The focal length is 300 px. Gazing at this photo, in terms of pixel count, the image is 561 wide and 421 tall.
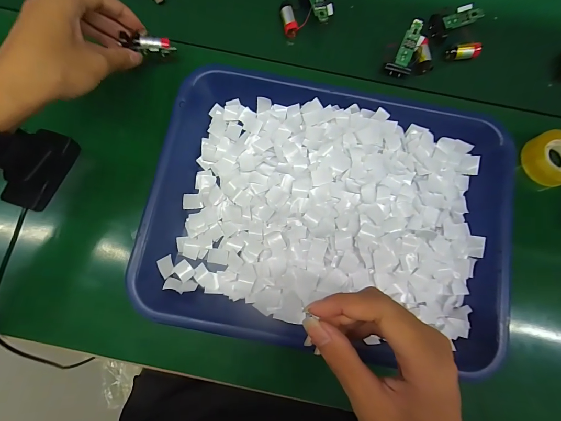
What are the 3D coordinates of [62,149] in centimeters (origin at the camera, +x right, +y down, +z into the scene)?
(-18.9, -5.3, 25.5)

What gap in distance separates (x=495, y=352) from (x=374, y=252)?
0.130m

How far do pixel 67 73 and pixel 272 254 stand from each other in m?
0.224

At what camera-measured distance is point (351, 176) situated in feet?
0.932

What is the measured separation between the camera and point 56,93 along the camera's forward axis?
229 mm

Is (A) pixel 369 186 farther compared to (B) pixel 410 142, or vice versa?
(B) pixel 410 142

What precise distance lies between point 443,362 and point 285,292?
0.479 ft

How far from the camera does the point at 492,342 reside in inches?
10.17

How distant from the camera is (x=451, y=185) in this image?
0.304 meters

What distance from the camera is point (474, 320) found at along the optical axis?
0.890ft

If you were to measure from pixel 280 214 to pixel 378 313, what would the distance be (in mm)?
145

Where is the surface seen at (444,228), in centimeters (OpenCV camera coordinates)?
(16.3, 1.7, 29.4)

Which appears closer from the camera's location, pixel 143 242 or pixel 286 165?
pixel 143 242

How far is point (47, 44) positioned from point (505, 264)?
0.420 meters

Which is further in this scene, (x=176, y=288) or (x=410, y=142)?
(x=410, y=142)

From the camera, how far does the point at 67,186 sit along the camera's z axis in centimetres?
35.1

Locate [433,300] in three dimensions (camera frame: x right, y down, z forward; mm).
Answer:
(144, 85, 279)

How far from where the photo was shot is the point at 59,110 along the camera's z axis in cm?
31.8

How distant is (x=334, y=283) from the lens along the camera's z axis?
10.87 inches

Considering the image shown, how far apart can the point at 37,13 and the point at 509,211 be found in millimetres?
429

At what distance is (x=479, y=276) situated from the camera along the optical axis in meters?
0.279
